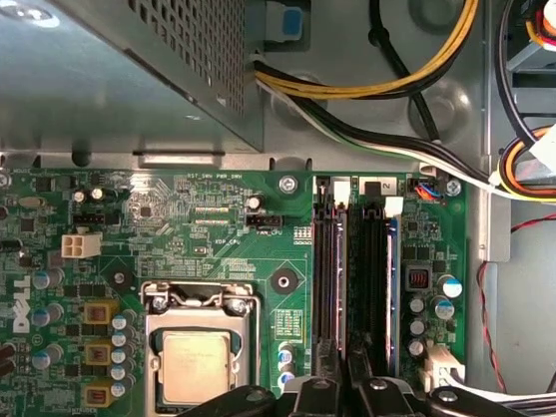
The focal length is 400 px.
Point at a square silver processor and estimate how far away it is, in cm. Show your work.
Location: (196, 363)
Edges: (161, 368), (229, 368)
Apparent span = 229 − 161 = 68 px
Real span ≈ 3.0 cm
Depth = focal length × real span ÷ apparent span = 400 × 3.0 ÷ 68 = 17.6 cm
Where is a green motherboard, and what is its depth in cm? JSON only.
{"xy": [200, 219], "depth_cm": 17.7}
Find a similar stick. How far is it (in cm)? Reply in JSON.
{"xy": [392, 270], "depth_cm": 15.0}
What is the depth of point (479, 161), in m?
0.182
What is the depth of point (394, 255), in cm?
15.0
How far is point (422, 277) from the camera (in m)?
0.168
